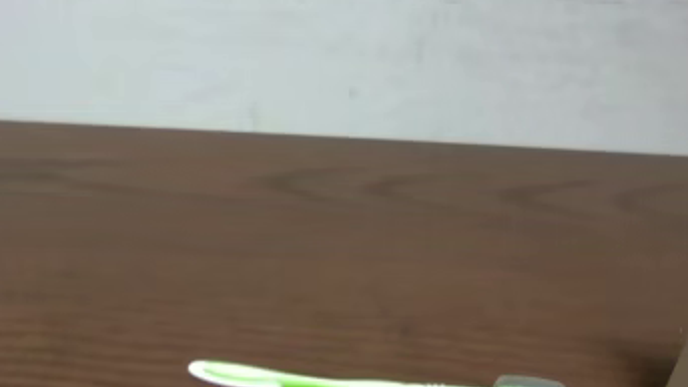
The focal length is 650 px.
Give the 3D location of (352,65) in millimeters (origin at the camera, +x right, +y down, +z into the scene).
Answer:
(7, -113, 590)

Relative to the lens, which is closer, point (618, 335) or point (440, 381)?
point (440, 381)

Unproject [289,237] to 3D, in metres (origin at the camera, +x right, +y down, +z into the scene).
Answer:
(-0.038, 0.032, 0.465)

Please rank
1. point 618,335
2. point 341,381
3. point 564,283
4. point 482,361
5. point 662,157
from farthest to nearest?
point 662,157, point 564,283, point 618,335, point 482,361, point 341,381

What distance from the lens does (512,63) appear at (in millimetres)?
590

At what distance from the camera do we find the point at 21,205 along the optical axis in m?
0.483

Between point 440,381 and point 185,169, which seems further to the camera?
point 185,169

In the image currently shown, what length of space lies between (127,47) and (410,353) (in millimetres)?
383

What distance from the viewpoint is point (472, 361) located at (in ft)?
1.178

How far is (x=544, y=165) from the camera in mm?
596

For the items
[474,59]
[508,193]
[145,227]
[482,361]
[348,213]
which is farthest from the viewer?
[474,59]

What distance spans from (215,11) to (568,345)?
394mm

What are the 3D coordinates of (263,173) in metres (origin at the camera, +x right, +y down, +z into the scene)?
(-0.067, -0.016, 0.548)

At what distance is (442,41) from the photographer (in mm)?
581

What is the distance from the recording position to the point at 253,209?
1.629ft

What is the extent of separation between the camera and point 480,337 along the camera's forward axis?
379 millimetres

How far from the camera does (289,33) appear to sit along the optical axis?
0.577m

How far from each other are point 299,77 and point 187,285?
25.4cm

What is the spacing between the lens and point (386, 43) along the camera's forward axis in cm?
58.2

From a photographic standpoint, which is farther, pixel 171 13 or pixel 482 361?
pixel 171 13

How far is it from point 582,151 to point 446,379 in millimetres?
362

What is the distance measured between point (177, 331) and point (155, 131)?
0.293 m

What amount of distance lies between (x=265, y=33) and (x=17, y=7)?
210 millimetres
